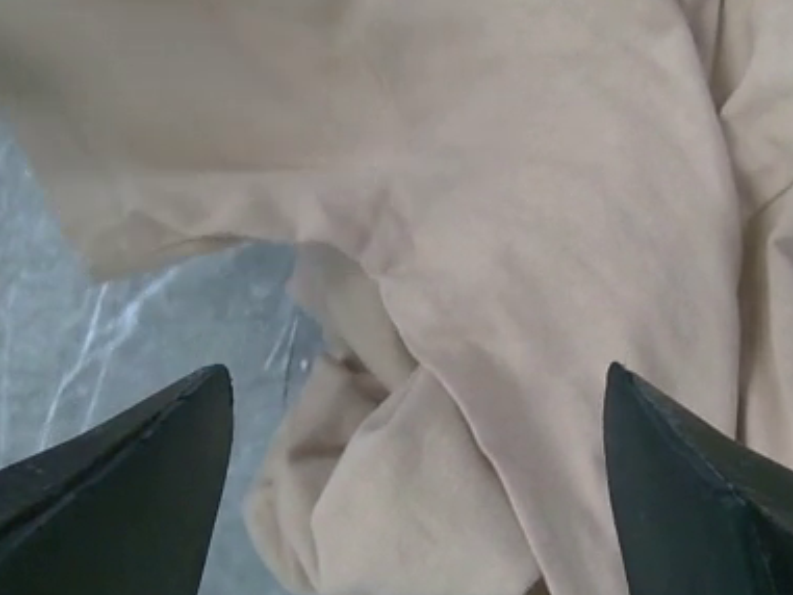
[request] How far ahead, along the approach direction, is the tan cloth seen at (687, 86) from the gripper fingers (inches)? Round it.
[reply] 6
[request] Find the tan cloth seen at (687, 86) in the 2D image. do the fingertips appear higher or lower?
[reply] lower
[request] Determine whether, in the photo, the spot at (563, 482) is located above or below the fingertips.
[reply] below
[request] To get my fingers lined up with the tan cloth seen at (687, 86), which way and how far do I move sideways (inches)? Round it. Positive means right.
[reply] +3
